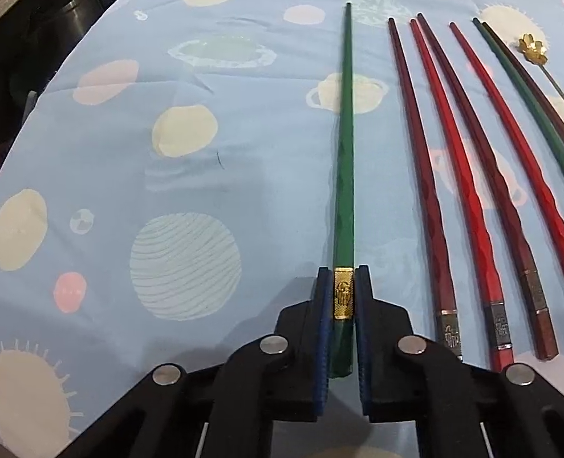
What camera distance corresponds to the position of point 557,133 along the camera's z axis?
15.6 cm

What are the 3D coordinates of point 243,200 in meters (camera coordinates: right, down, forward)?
(-0.017, -0.012, 0.150)

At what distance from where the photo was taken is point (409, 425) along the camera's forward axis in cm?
10.5

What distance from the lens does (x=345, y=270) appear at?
0.131m

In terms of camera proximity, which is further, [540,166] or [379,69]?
[379,69]

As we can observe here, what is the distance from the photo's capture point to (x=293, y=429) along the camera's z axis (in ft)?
0.359

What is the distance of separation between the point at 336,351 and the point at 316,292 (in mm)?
29

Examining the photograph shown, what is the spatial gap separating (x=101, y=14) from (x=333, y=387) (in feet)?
2.057

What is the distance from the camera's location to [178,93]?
0.600ft

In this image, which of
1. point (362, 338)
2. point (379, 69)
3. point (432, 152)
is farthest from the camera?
point (379, 69)

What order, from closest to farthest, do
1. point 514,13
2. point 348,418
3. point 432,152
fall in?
1. point 348,418
2. point 432,152
3. point 514,13

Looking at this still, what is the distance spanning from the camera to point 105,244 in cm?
14.5

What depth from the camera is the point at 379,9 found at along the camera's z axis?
21.5cm

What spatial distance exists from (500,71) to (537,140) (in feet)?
0.203

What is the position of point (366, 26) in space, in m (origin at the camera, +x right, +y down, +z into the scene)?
(0.054, -0.137, 0.205)

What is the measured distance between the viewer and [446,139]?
15.8 cm

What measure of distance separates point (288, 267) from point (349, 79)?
11.1cm

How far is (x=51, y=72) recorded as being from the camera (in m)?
0.412

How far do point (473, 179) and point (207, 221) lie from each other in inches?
4.79

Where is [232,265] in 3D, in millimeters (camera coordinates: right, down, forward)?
(-20, 15, 138)

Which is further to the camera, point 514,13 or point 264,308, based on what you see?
point 514,13

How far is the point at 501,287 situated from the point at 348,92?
0.407 ft

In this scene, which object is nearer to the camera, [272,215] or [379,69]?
[272,215]
